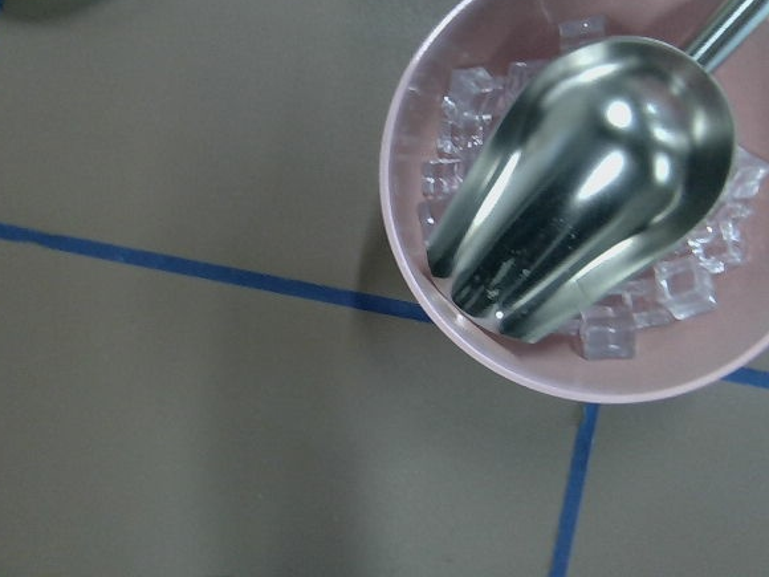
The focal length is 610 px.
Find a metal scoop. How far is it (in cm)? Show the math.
Pixel: (607, 159)
Edge pixels: (559, 58), (709, 208)
Apparent size = √((709 - 559)² + (208 - 58)²) = 212 px
True size ≈ 9.3 cm
Distance from the camera = focal length · true size / apparent size = 610 · 9.3 / 212 = 26.8 cm
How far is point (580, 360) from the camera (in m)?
0.311
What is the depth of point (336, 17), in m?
0.369
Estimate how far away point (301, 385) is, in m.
0.364
